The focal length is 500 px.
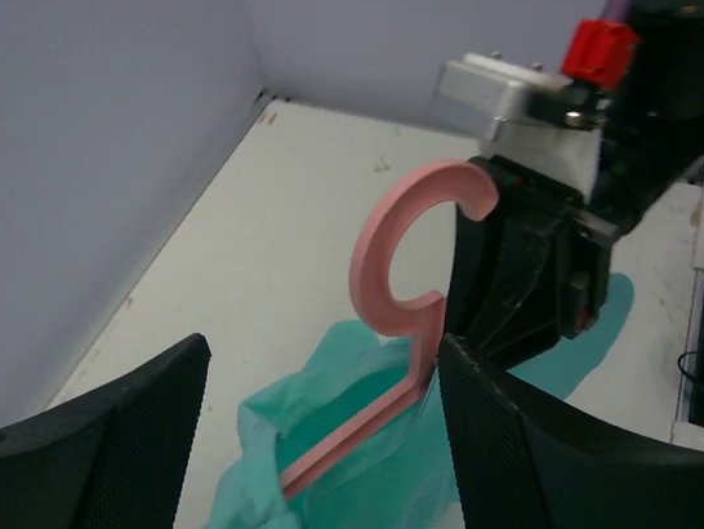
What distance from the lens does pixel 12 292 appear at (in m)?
0.594

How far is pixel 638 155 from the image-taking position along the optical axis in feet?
0.827

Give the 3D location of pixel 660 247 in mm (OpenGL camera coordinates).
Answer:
(404, 22, -659)

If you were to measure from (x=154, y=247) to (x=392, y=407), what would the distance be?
2.062ft

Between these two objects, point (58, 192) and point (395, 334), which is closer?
point (395, 334)

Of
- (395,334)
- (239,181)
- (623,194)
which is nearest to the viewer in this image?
(395,334)

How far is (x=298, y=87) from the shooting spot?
95.1cm

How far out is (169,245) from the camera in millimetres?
766

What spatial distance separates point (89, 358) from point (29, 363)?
7.2 centimetres

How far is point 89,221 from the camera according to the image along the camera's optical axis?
2.214 feet

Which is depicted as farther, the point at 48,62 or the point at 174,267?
the point at 174,267

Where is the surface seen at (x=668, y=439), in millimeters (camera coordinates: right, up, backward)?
(337, -186, -527)

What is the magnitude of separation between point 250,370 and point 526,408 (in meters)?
0.577

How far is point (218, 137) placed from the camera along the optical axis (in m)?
0.879

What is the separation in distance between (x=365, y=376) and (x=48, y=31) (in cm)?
55.6

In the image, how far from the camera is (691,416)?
20.87 inches

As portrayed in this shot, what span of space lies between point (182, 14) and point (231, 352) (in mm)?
491

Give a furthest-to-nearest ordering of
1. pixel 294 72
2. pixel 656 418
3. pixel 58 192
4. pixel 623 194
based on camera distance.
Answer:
1. pixel 294 72
2. pixel 58 192
3. pixel 656 418
4. pixel 623 194

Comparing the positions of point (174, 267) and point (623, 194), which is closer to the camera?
point (623, 194)

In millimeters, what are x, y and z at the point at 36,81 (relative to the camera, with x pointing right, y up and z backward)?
(-352, 203, -559)

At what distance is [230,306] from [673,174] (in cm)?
55.6

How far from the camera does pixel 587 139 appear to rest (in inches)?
8.28

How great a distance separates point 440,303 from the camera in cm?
22.5
